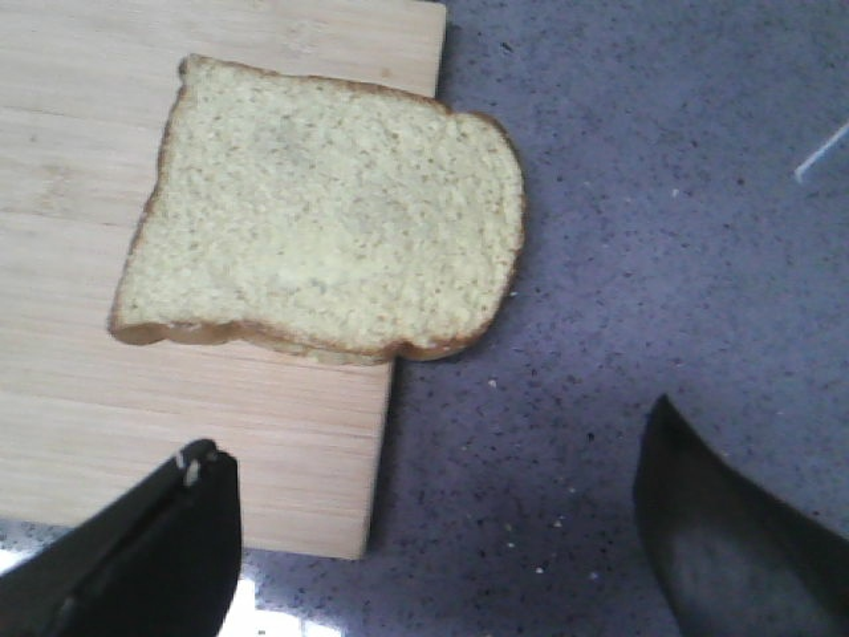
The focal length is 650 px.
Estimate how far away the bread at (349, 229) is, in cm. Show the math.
Real size: about 13.9 cm
Edges: (149, 197), (515, 257)
Size in the image = sqrt((515 - 149)^2 + (257 - 197)^2) = 371 px
Depth = focal length * real size / size in the image = 650 * 13.9 / 371 = 24.4 cm
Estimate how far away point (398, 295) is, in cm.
23.8
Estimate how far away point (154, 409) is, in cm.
23.7
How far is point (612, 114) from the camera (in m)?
0.312
